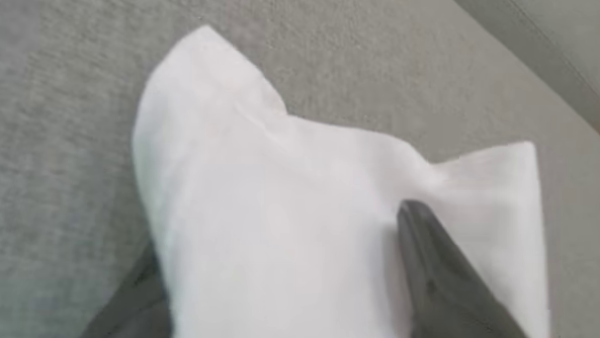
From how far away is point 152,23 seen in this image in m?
0.116

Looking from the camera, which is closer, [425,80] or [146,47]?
[146,47]

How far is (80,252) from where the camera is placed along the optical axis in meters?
0.090

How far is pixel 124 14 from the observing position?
4.42 inches

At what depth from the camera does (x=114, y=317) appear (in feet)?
0.250

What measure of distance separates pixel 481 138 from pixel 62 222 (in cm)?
18.1

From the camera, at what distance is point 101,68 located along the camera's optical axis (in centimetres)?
10.4

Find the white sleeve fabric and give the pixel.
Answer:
(298, 318)

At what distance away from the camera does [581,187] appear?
300 millimetres

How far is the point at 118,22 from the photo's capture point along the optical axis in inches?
4.35

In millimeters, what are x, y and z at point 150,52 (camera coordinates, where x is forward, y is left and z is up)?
(113, 34, 27)

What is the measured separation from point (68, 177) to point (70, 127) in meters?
0.010

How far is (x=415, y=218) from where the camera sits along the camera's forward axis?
10.1 cm

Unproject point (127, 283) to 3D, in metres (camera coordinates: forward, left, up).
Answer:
(0.083, 0.029, -0.020)

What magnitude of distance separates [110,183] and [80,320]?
26 mm

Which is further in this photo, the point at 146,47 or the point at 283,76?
the point at 283,76
